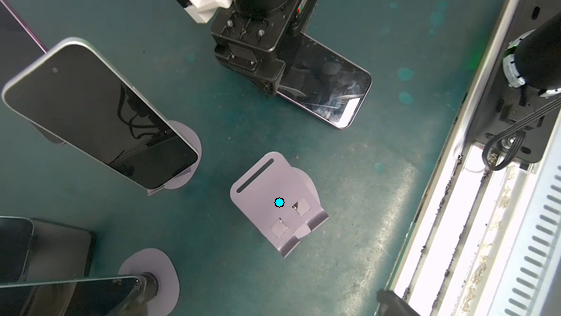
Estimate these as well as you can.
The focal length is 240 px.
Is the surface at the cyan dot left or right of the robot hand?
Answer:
Right.
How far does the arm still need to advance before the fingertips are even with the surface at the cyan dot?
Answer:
12 cm.
